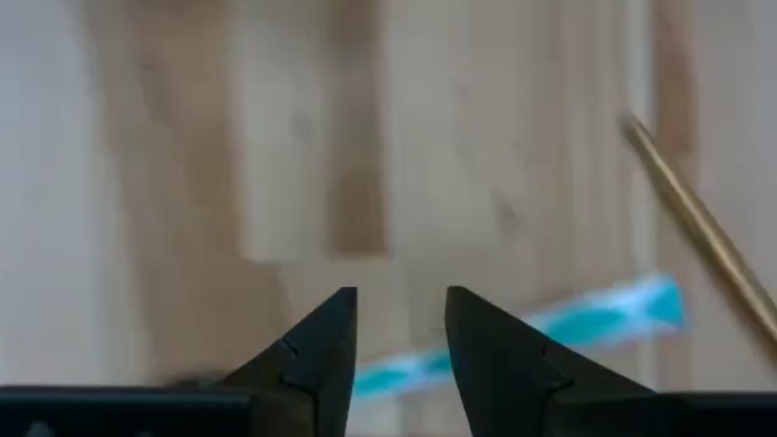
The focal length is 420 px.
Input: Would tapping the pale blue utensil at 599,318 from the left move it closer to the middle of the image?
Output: No
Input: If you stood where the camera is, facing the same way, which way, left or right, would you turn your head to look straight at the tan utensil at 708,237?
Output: Right
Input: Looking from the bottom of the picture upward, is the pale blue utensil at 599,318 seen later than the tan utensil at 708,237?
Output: No
